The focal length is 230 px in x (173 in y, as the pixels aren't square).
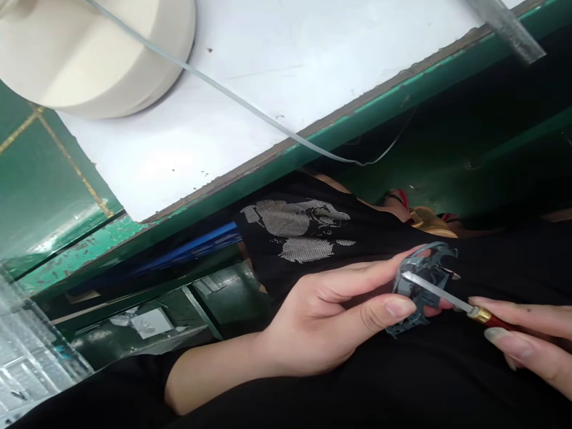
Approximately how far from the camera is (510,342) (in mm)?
102

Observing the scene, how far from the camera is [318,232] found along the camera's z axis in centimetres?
36.7

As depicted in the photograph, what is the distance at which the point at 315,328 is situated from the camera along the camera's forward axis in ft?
0.475

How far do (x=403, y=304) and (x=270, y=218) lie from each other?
29.8 centimetres

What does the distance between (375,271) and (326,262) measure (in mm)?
201

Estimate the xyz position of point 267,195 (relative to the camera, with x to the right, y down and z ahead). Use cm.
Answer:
(-2.9, -4.2, 42.4)

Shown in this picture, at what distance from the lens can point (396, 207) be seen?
0.640m

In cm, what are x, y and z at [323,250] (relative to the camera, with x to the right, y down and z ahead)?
(5.8, 7.4, 34.4)

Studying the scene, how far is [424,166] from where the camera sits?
791 millimetres

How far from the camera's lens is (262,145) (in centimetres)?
22.4

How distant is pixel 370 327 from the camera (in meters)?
0.134

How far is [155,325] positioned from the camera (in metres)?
1.455

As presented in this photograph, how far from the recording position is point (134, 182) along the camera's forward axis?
291 millimetres

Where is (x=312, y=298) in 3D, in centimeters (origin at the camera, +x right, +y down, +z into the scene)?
(1.9, 8.0, 15.8)

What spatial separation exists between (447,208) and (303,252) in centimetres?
72.6
